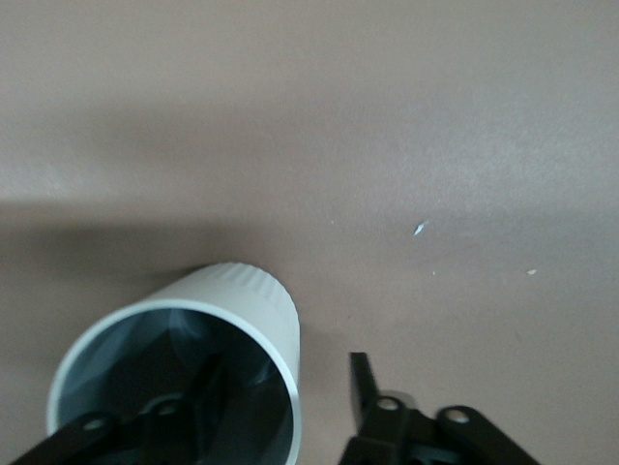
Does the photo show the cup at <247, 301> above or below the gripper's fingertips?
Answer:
Above.
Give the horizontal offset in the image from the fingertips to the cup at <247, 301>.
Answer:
0.015 m left.
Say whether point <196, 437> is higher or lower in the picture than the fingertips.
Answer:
Lower.
